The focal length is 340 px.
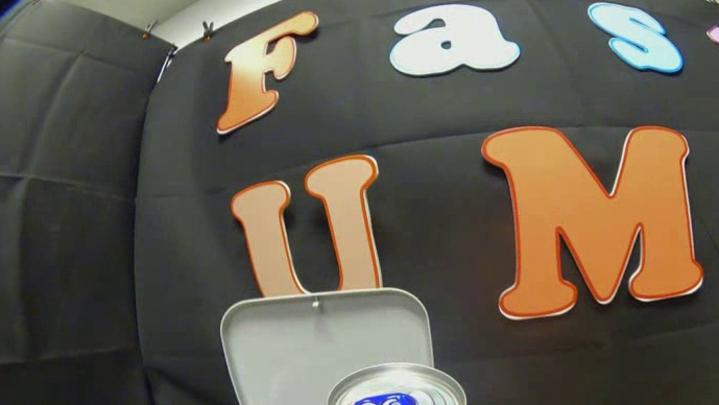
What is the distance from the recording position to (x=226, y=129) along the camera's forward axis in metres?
0.76

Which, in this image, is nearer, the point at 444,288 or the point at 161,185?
the point at 444,288

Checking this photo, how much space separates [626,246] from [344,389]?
510 mm

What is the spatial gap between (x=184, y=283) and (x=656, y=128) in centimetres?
102.7

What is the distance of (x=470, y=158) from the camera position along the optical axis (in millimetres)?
525

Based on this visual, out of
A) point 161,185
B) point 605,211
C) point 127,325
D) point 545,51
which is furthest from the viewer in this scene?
point 161,185

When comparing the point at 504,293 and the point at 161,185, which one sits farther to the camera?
the point at 161,185

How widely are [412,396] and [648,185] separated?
0.55 meters

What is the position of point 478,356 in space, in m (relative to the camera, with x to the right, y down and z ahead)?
(0.195, 0.282, 0.467)

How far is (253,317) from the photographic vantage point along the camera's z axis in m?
0.30

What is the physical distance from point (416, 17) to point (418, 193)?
491mm

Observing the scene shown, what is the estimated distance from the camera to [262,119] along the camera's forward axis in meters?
0.72

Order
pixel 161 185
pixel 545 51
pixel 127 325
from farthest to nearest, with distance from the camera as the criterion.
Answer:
pixel 161 185 > pixel 127 325 > pixel 545 51

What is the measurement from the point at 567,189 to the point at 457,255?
0.705 ft

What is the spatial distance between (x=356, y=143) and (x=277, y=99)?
25.6cm

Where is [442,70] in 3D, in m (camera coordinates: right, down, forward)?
(0.151, -0.298, 0.592)

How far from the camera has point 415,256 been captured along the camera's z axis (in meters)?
0.53

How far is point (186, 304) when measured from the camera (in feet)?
2.16

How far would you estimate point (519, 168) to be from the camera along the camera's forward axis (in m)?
0.48

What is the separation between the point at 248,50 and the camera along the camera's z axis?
2.678 ft

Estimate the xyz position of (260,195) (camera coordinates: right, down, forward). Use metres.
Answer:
(-0.201, -0.021, 0.661)

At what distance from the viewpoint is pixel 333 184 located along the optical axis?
570 mm
